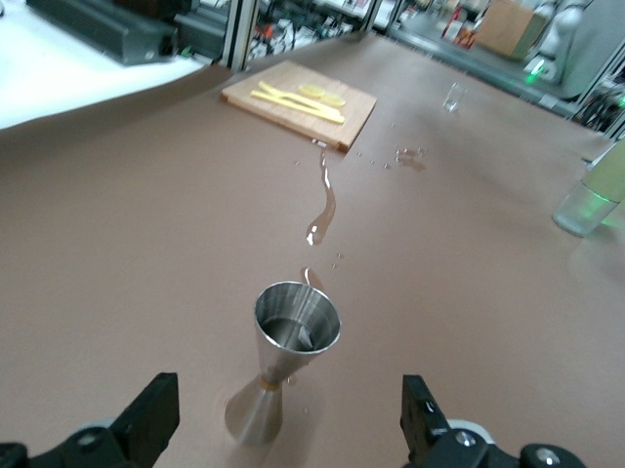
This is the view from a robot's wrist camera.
Determine how far the end effector tips are from the small metal jigger at <298, 322>. I need it in centimetres. 6.5 centimeters.
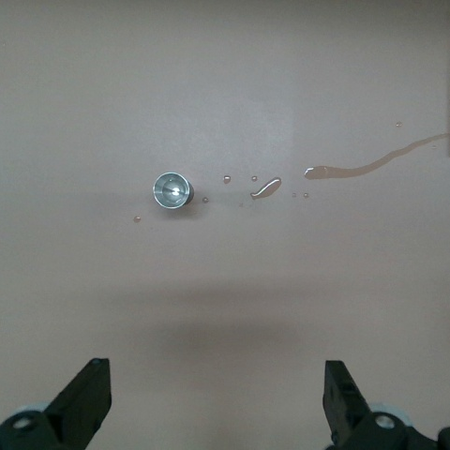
Determine how far the end effector tips are from the metal cup at <173, 191>. I need it in centimetres. 40.6 centimeters.
